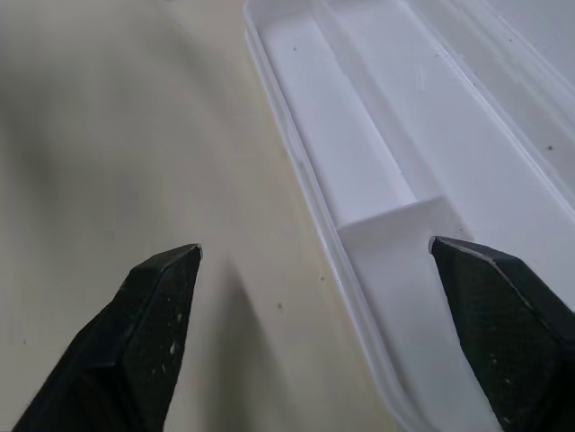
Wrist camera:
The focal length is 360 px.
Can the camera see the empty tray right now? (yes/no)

yes

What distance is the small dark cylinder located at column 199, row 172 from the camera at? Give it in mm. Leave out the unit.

not in the image

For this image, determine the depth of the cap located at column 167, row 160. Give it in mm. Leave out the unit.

not in this picture

